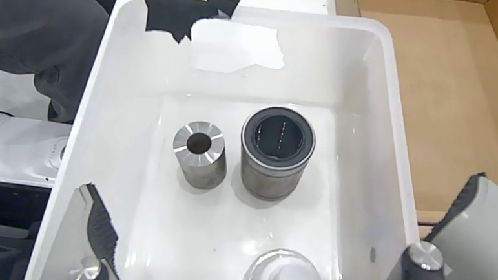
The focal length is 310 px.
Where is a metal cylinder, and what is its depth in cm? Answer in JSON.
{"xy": [278, 140], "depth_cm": 24.6}
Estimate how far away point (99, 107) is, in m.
0.20
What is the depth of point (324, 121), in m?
0.30
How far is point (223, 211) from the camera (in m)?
0.26
